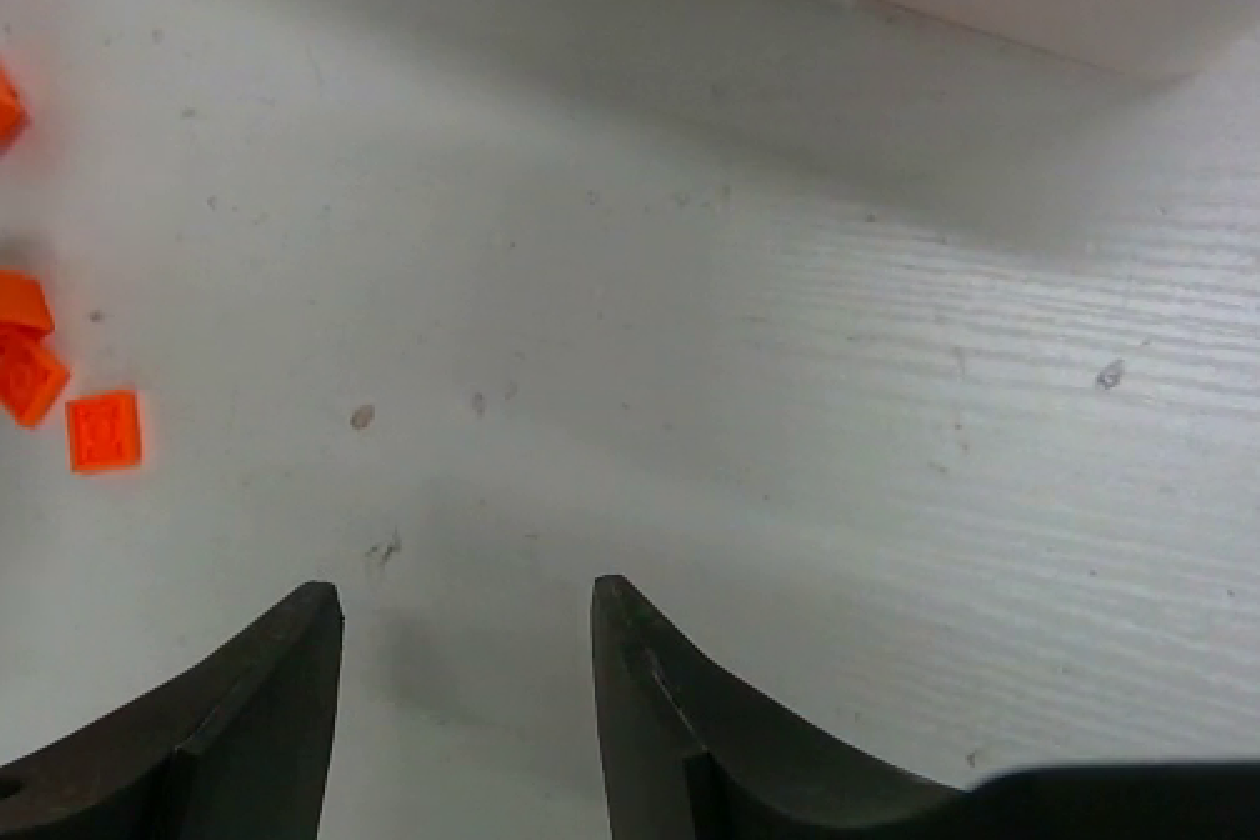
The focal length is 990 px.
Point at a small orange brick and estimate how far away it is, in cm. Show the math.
Pixel: (103, 421)
Edges: (99, 395), (107, 467)
Size in the image = √((107 - 99)² + (467 - 395)²) = 72 px
True size ≈ 1.6 cm
Distance from the camera = focal length × true size / size in the image = 990 × 1.6 / 72 = 22.0 cm
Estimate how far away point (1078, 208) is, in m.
0.154
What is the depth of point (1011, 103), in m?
0.157
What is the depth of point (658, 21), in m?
0.177
